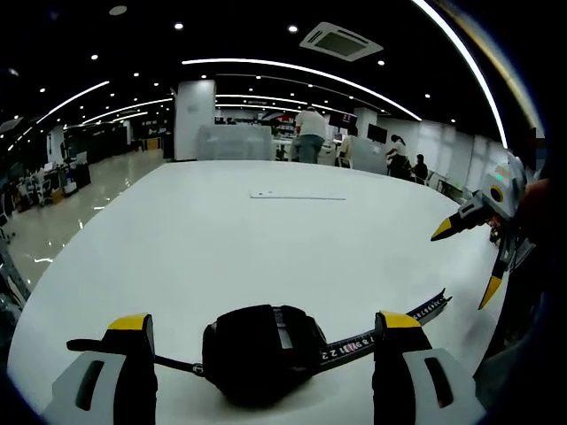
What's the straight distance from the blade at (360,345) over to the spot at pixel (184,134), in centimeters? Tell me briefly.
About 533.8 cm.
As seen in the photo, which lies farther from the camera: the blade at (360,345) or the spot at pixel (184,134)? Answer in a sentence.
It's the spot at pixel (184,134).
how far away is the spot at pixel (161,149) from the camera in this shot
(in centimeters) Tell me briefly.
Roughly 442.9 cm.
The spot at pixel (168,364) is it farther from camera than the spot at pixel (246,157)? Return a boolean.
False
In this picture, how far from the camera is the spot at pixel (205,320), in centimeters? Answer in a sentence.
The spot at pixel (205,320) sits about 17.3 cm away.
